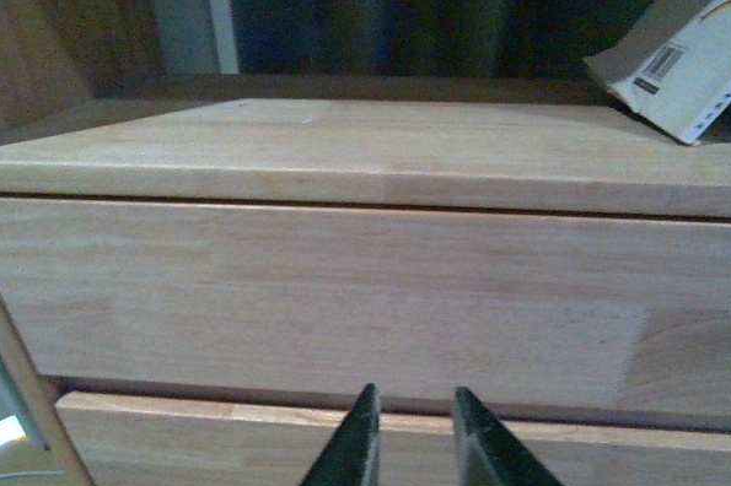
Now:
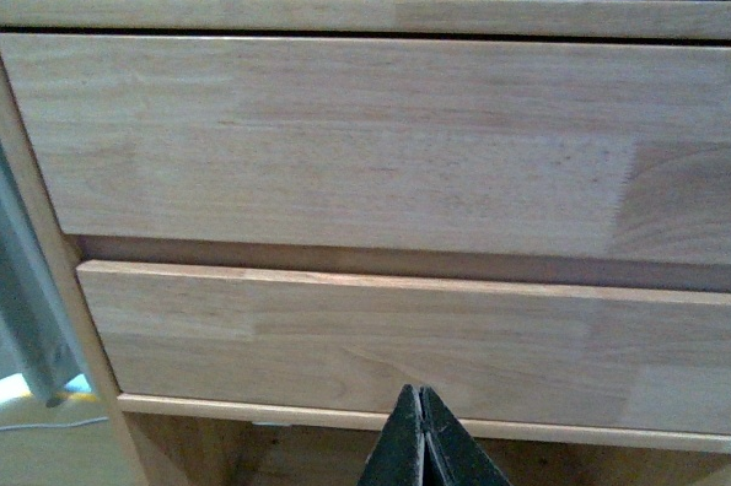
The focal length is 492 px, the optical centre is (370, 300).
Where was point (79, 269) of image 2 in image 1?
[57, 405]
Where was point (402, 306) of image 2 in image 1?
[397, 446]
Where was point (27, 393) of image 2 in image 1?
[23, 436]
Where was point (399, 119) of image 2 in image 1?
[391, 284]
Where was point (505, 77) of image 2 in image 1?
[505, 248]
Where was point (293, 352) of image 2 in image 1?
[284, 482]
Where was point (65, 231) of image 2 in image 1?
[40, 372]
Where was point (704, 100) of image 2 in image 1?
[721, 272]
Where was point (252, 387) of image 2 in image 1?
out of view
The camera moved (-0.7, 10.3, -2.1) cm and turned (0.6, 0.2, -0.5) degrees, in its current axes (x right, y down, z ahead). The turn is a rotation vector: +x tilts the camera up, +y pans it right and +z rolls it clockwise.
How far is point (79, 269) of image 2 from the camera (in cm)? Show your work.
In image 1: (57, 405)
Lens distortion: small
Without the rotation = (57, 405) rotated by (-0.6, -0.2, 0.5) degrees = (53, 408)
Shift in y = 408 - 269 = 139 px
Pixels from centre = 408 - 300 = 108 px
Depth = (focal length · move down - pixels from centre · move ahead) / shift = (492 · 10.3 - 108 · (-2.1)) / 139 = (5067.6 - (-226.8)) / 139 = 5294.4 / 139 = 38.1 cm
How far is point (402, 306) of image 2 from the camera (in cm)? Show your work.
In image 1: (397, 446)
Lens distortion: small
Without the rotation = (397, 446) rotated by (-0.6, -0.2, 0.5) degrees = (394, 452)
Shift in y = 452 - 306 = 146 px
Pixels from centre = 452 - 300 = 152 px
Depth = (focal length · move down - pixels from centre · move ahead) / shift = (492 · 10.3 - 152 · (-2.1)) / 146 = (5067.6 - (-319.2)) / 146 = 5386.8 / 146 = 36.9 cm
